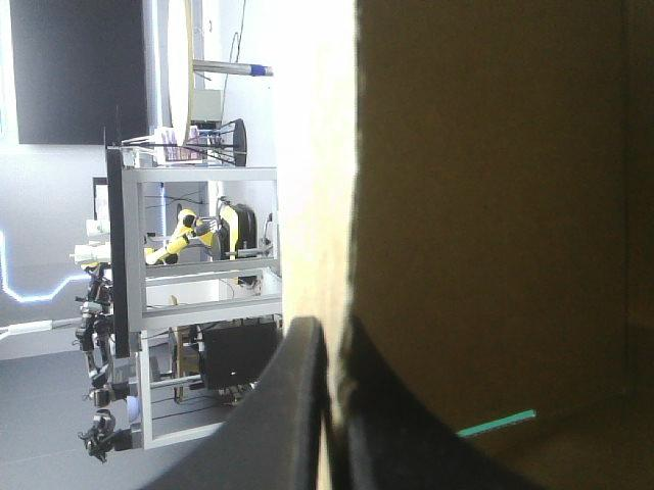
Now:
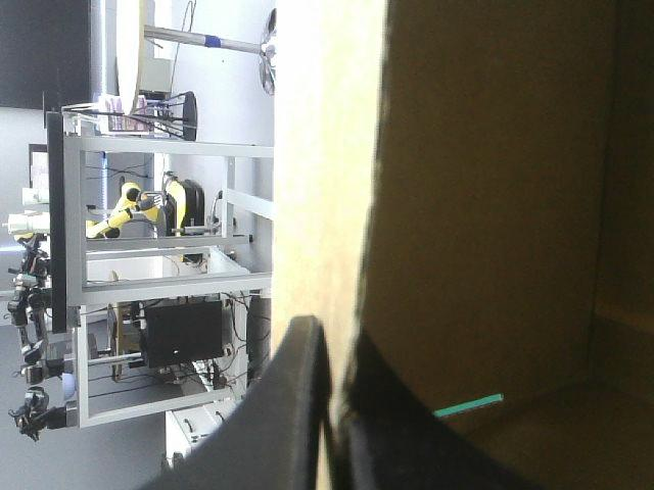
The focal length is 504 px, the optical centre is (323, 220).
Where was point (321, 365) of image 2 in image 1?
on the gripper
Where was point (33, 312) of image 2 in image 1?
[99, 338]
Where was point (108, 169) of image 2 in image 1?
[166, 198]
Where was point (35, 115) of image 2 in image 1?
[98, 150]
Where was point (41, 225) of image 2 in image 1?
[104, 254]
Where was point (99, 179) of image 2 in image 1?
[158, 207]
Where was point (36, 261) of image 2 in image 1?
[100, 289]
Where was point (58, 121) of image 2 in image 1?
[117, 156]
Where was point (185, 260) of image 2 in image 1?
[240, 283]
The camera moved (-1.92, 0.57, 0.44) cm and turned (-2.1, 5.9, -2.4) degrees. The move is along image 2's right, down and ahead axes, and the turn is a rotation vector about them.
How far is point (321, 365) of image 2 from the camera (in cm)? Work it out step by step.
Match in image 1: it moves with the camera, so can't triangulate
Estimated depth ≈ 9.8 cm
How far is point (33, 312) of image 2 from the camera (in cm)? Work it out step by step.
Match in image 1: (99, 338)
Lens distortion: small
Without the rotation = (99, 338) rotated by (2.1, -5.9, 2.4) degrees = (31, 313)
Shift in x = 31 - 33 = -2 px, too small to triangulate
Estimated depth ≈ 336.5 cm
